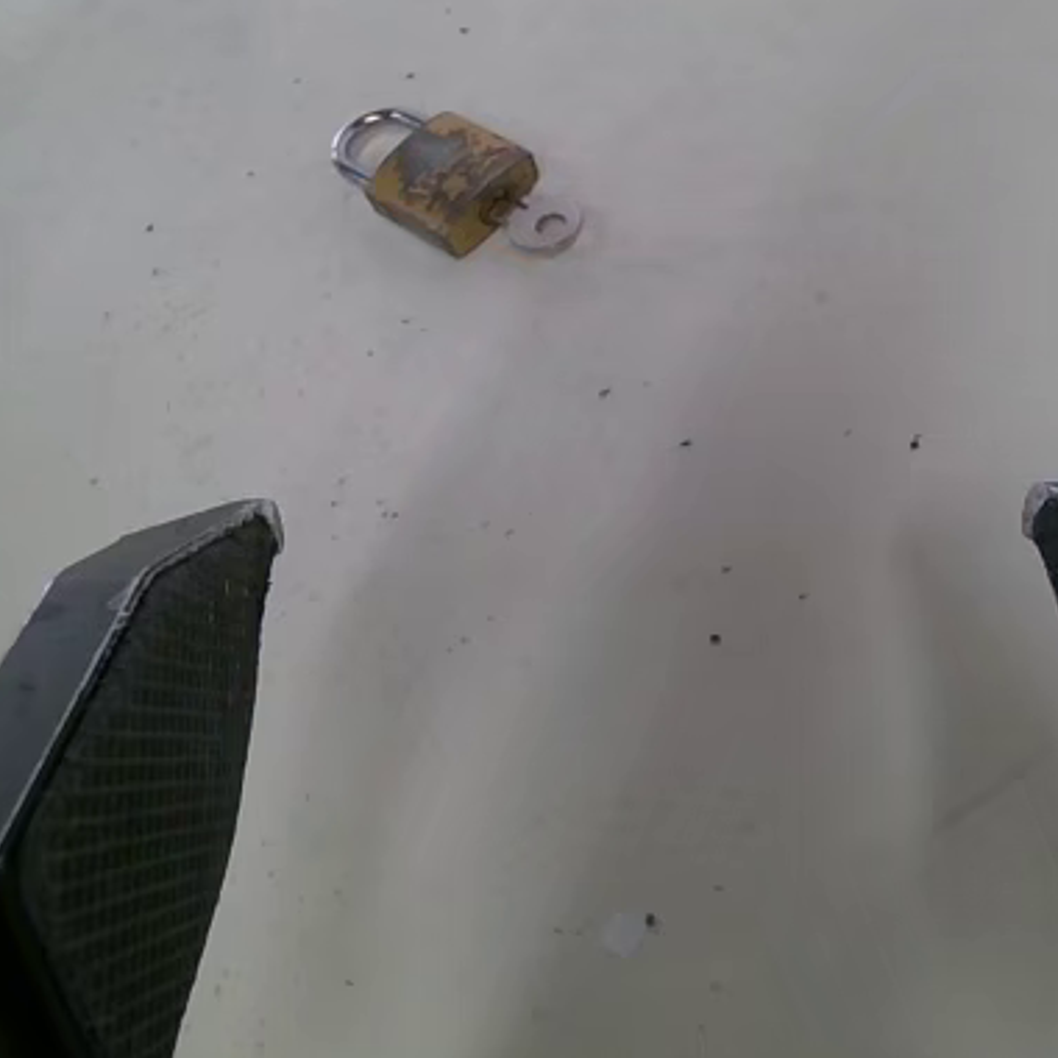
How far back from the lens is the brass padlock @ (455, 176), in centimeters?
About 18.6 cm from the camera.
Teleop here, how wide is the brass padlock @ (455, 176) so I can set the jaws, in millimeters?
My estimate is 22 mm.
